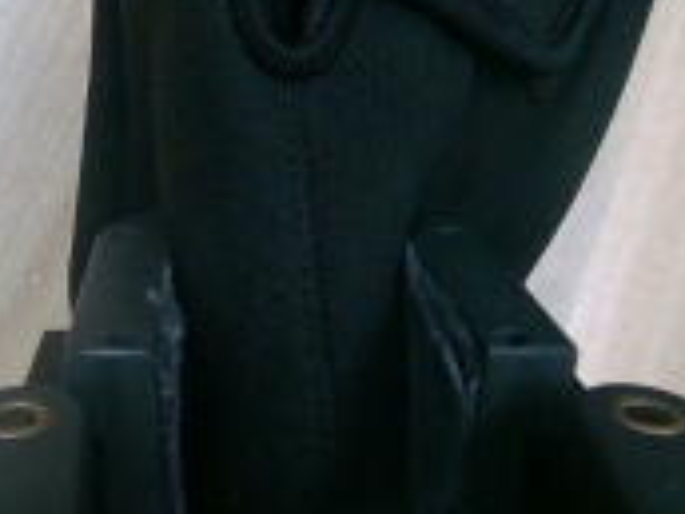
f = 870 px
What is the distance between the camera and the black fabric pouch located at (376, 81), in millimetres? around 99 millimetres
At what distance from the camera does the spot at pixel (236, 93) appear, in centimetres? around 9.2 centimetres
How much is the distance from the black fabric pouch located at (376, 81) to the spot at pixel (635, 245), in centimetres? around 13.0 centimetres
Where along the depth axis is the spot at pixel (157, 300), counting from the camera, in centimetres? around 8.8 centimetres
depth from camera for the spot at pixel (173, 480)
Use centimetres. around 8.7 centimetres
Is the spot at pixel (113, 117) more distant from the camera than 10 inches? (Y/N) N
